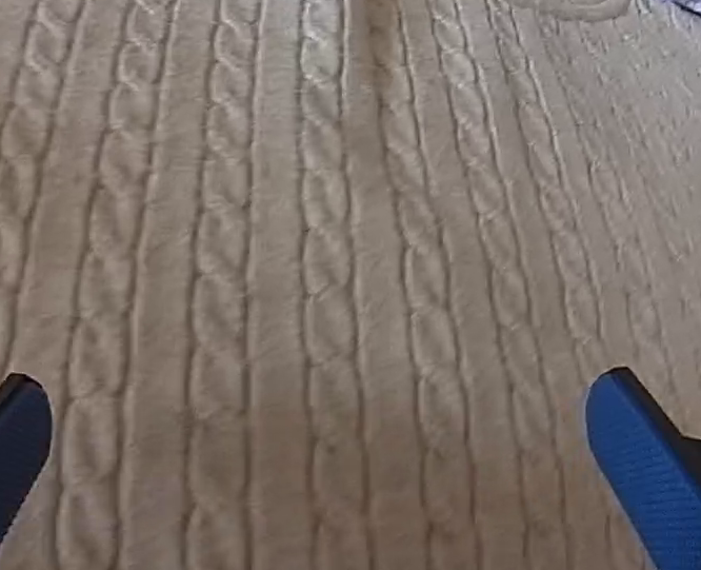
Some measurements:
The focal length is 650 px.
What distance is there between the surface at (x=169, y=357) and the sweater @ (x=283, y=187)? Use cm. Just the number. 5.7
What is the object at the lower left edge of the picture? A gripper finger
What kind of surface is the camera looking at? It is looking at a knitted fabric with a raised cable pattern.
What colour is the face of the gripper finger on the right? Blue
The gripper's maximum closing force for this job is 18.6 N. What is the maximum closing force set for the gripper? 18.6 N
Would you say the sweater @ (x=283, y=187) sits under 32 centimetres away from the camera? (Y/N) Y
